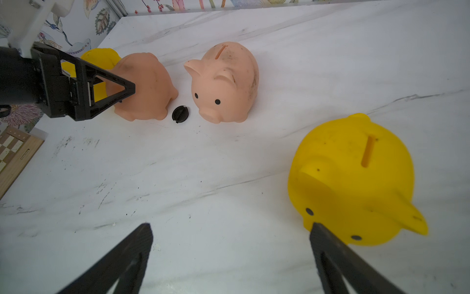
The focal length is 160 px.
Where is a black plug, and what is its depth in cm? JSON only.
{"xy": [180, 114], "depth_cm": 32.9}
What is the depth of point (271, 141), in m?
0.264
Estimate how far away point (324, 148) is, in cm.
15.4
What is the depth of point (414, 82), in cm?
24.7
